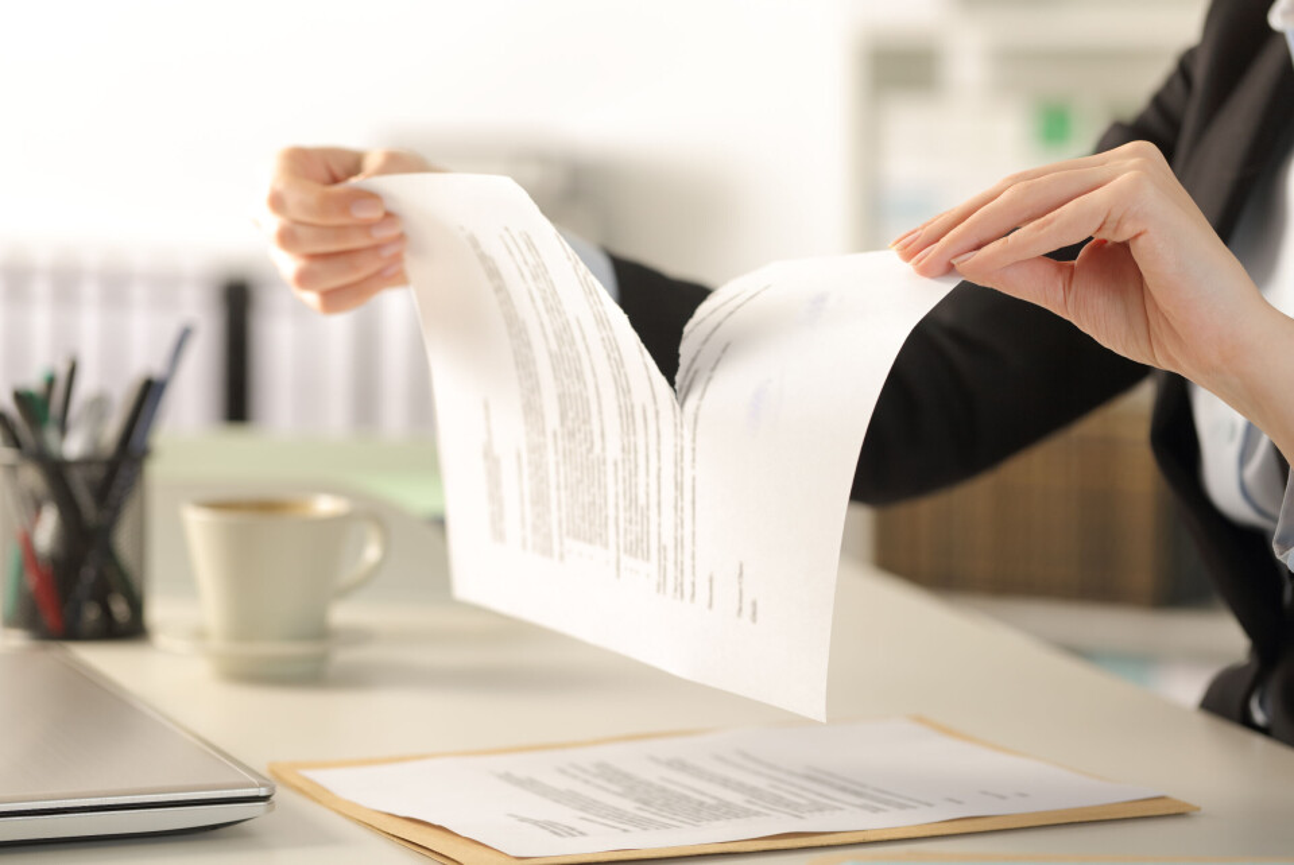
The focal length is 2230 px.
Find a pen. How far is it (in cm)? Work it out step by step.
Position in the image: (62, 398)
Edge pixels: (59, 446), (69, 357)
Apparent span = sqrt((69 - 59)**2 + (446 - 357)**2) = 90 px
Real span ~ 4.9 cm
Depth = focal length * real span / apparent span = 2230 * 4.9 / 90 = 121.4 cm
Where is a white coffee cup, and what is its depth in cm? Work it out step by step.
Position in the image: (276, 578)
Edge pixels: (214, 664), (333, 497)
Apparent span = sqrt((333 - 214)**2 + (664 - 497)**2) = 205 px
Real span ~ 10.3 cm
Depth = focal length * real span / apparent span = 2230 * 10.3 / 205 = 112.0 cm
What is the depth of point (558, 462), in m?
0.990
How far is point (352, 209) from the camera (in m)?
1.036
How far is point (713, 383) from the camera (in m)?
0.911
